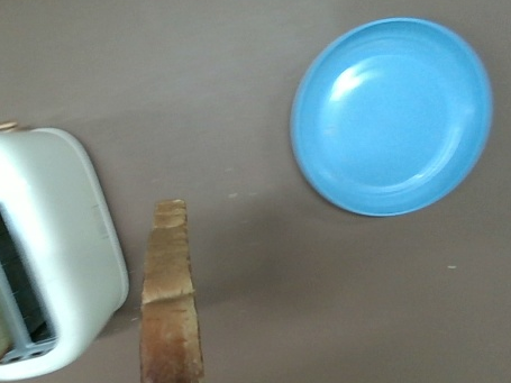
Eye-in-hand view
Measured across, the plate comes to 20.4 centimetres.
